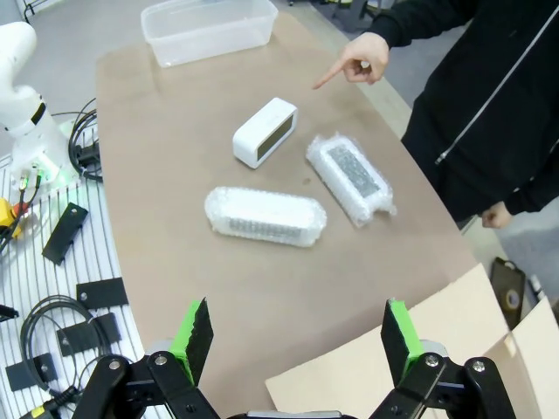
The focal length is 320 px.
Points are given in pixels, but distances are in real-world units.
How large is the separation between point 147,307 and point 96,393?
1.336 feet

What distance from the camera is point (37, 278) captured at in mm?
578

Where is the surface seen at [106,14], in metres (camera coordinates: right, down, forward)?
(-1.694, -1.974, 2.320)

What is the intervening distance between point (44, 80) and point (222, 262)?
8.314ft

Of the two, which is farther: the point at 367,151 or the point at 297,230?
the point at 367,151

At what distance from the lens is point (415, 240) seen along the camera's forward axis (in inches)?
21.11

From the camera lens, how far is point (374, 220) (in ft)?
1.79

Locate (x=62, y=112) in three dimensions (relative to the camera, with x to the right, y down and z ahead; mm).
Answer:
(-1474, -708, 1720)

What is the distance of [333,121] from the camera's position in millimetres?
641

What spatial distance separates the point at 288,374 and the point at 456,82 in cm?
63.3

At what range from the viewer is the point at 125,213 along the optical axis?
1.695 ft

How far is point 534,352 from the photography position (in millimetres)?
351

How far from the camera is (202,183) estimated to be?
1.814ft

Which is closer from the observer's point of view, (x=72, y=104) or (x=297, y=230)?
(x=297, y=230)

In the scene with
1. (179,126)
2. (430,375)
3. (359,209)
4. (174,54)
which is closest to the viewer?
(430,375)

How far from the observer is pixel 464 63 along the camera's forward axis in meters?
0.53

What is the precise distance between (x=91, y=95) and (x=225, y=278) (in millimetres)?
2024
